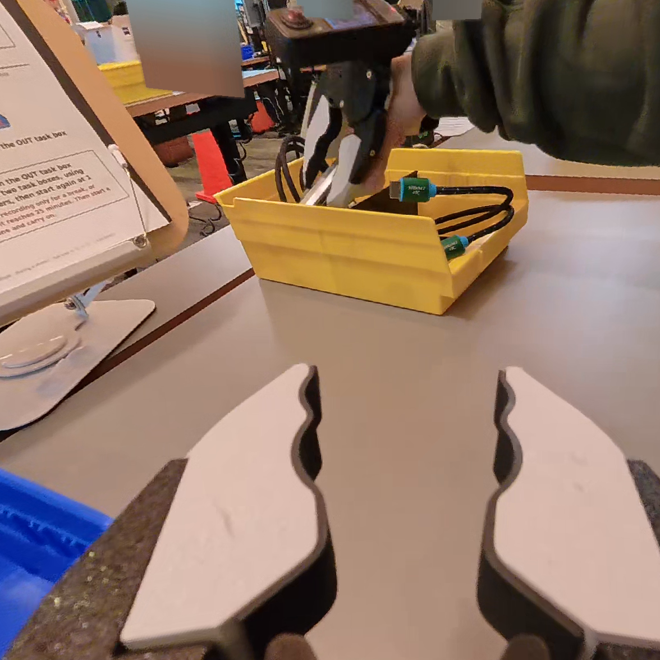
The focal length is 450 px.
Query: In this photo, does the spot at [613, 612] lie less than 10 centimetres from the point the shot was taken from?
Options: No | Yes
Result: Yes
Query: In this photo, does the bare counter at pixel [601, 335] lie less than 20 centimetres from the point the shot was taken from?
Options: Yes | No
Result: No
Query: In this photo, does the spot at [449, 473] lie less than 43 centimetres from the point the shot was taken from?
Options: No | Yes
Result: Yes
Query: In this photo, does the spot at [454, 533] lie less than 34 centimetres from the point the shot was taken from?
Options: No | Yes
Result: Yes
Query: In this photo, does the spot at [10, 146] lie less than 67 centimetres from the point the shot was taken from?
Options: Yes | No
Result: Yes
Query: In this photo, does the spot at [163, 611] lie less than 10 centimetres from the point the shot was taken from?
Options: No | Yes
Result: Yes
